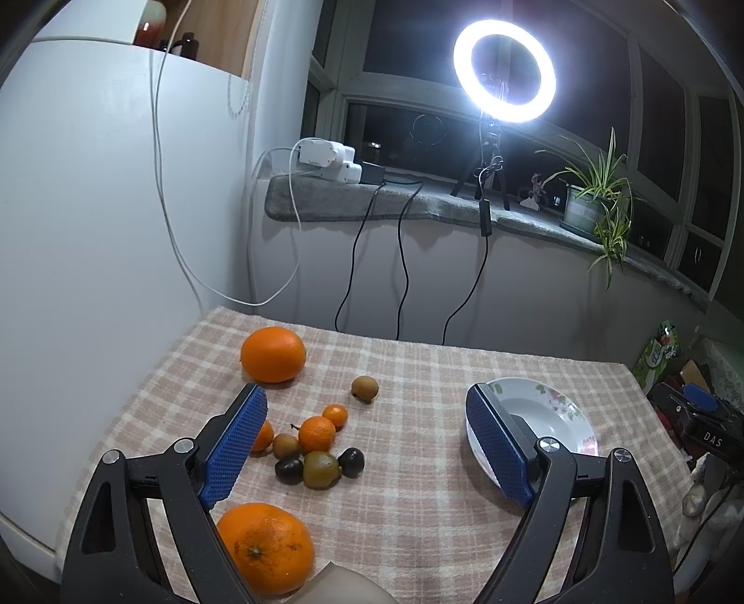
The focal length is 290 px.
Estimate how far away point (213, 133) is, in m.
0.331
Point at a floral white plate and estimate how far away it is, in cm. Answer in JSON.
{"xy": [551, 414], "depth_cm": 29.1}
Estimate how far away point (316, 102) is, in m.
0.937
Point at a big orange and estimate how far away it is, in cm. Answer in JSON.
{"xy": [272, 355], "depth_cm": 29.6}
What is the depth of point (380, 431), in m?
0.282
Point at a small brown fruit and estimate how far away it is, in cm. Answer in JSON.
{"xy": [365, 389], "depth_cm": 30.8}
